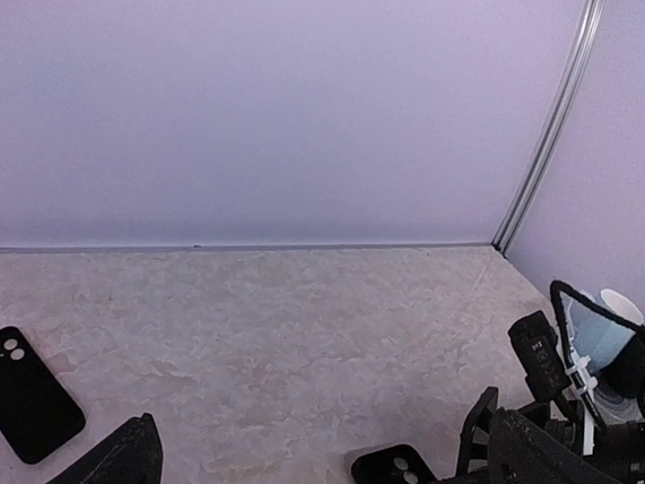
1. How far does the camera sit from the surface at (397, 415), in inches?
15.1 inches.
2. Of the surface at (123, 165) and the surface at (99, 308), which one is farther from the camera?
Probably the surface at (123, 165).
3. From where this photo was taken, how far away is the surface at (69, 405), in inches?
Estimated at 11.3 inches.
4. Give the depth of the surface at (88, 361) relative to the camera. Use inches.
Somewhere near 13.4 inches.
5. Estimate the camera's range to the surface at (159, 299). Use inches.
Roughly 17.4 inches from the viewpoint.
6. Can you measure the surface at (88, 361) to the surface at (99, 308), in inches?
The distance is about 3.1 inches.
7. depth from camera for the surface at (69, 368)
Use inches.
Looks like 12.8 inches.
